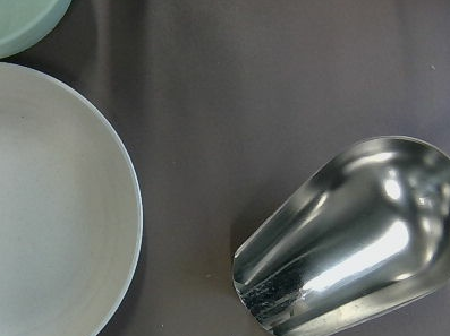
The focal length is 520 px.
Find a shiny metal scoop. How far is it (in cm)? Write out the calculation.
Position in the image: (357, 242)
Edges: (378, 138), (440, 286)
Span in pixels = √((440 − 378)² + (286 − 138)²) = 160 px
Physical span ≈ 9.7 cm
Depth = focal length × physical span / span in pixels = 520 × 9.7 / 160 = 31.5 cm
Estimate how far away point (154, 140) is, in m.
0.350
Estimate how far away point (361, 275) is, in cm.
32.4
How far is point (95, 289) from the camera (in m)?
0.338
